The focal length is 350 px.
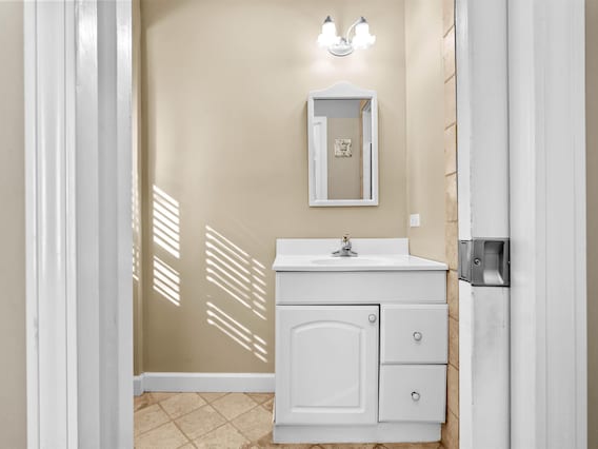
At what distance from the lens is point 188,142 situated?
2165 mm

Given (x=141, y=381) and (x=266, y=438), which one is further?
(x=141, y=381)

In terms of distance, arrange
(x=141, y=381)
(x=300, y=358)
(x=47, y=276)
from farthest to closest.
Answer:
(x=141, y=381)
(x=300, y=358)
(x=47, y=276)

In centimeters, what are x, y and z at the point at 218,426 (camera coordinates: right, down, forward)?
(-41, 103, 179)

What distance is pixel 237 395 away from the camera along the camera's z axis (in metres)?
2.11

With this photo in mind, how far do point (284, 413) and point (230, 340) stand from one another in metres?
0.68

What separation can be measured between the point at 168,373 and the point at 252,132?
1.59 metres

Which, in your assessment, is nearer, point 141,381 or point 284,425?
point 284,425

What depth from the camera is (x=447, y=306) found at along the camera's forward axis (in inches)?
63.6

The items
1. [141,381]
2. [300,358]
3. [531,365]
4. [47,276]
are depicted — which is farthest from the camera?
[141,381]

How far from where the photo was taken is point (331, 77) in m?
2.16

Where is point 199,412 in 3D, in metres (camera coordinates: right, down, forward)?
(-0.55, 1.03, 1.92)

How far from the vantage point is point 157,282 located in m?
2.17

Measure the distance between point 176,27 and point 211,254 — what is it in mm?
1414

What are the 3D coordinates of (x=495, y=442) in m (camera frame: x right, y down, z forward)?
(0.29, 0.33, 0.53)

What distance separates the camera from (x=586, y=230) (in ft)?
1.65

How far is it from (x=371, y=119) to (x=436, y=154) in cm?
56

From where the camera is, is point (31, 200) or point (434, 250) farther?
point (434, 250)

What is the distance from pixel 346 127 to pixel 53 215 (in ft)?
6.39

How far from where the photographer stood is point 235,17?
7.08 feet

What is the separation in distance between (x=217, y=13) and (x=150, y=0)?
0.41 meters

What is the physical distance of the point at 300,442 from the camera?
167cm

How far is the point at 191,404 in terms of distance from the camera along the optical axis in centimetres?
200
